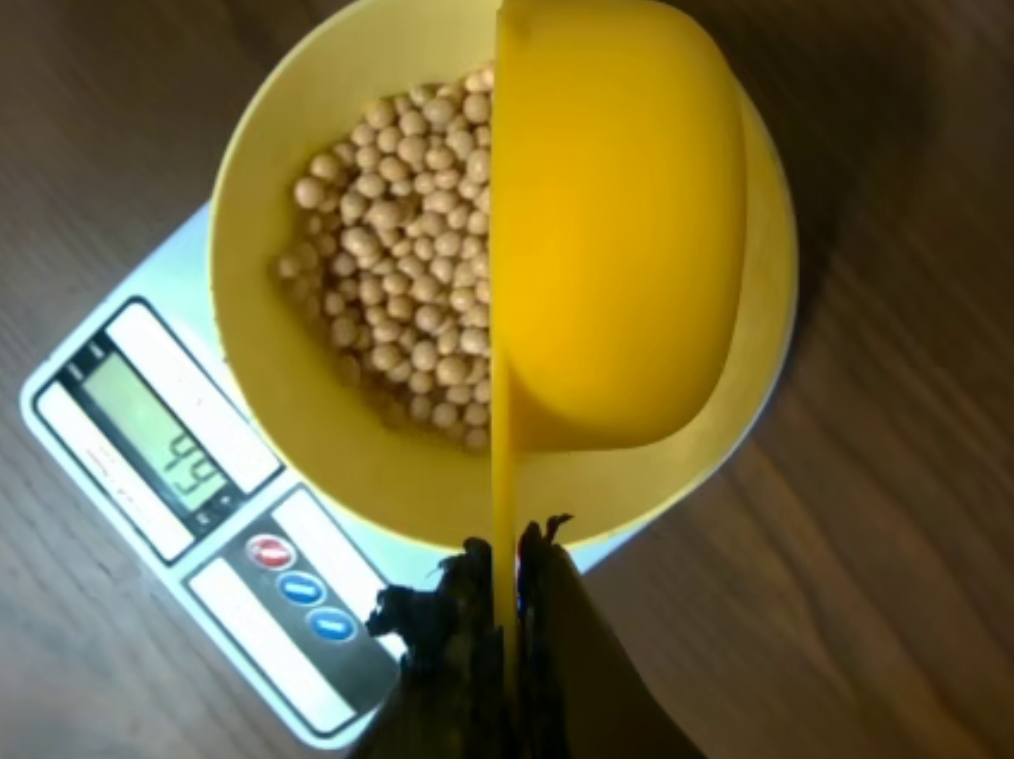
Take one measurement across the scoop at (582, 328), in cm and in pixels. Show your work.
Actual size ≈ 2.9 cm
Endpoints: (493, 327), (731, 332)
Size in the image = √((731 - 493)² + (332 - 327)²) = 238 px
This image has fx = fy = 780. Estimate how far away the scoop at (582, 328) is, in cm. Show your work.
Depth = focal length · actual size / size in the image = 780 · 2.9 / 238 = 9.5 cm
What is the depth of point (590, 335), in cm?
8.8
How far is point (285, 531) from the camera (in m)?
0.231
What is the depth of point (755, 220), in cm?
15.5
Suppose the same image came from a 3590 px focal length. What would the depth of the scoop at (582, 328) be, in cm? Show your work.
Depth = focal length · actual size / size in the image = 3590 · 2.9 / 238 = 43.7 cm
